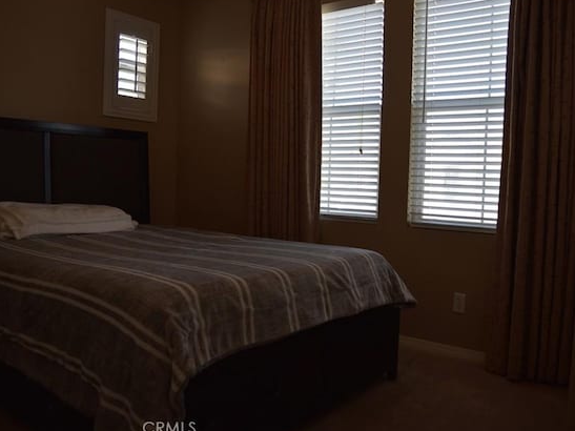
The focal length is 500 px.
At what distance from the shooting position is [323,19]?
351 centimetres

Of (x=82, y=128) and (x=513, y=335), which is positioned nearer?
(x=513, y=335)

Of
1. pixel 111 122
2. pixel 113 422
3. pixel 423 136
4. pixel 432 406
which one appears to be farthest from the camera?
pixel 111 122

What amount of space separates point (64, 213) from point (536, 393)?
8.85 ft

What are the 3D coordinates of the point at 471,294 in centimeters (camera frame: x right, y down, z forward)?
(109, 47, 299)

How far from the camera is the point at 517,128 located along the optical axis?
2670 millimetres

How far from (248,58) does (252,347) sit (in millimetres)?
2707

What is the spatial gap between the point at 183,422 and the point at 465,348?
81.2 inches

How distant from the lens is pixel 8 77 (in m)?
3.17

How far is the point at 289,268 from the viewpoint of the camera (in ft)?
6.68

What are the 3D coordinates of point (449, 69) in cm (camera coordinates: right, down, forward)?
(97, -87, 302)

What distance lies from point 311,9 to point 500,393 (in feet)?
8.52

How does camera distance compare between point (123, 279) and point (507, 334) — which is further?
point (507, 334)

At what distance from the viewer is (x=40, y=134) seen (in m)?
3.23

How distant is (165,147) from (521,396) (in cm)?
314

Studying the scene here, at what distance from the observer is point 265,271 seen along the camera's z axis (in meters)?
1.93

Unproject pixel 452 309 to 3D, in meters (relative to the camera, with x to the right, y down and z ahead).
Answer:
(1.00, 0.57, 3.07)

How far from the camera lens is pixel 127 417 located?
1444 mm

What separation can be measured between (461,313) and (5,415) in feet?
7.95

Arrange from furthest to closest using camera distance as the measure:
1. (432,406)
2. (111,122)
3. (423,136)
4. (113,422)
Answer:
(111,122)
(423,136)
(432,406)
(113,422)

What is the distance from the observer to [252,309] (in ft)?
5.81

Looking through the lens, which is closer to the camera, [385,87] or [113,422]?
[113,422]

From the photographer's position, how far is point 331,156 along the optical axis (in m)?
3.52
